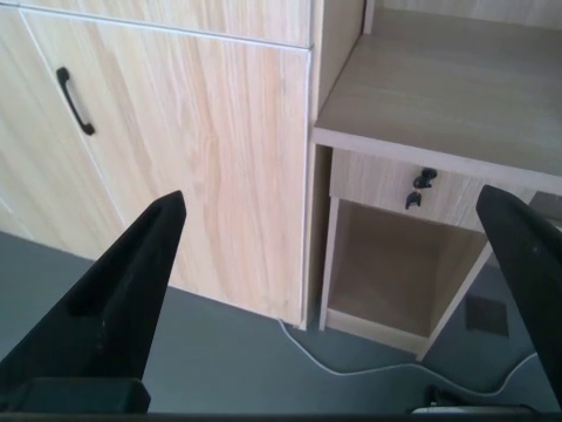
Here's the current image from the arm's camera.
1. From this vantage point, how far off is the point at (186, 347)? Tell me briefly.
Somewhere near 1.028 m.
2. Next, the distance between the point at (60, 208) and the point at (9, 63). Tell me briefly.
~0.399 m
3. Depth-wise, which is further back, the point at (60, 208) or the point at (338, 104)? Answer in a sentence.
The point at (60, 208) sits farther back.
4. Which one is less deep in the scene, the point at (107, 319) or the point at (334, 405)? Tell me briefly.
Closer: the point at (107, 319)
5. the point at (9, 63) further than 0.3 m from cam
Yes or no?
yes
6. Please report the distance between the lens and the point at (404, 277). Answer in a sentence.
The camera is 1.023 m from the point at (404, 277).
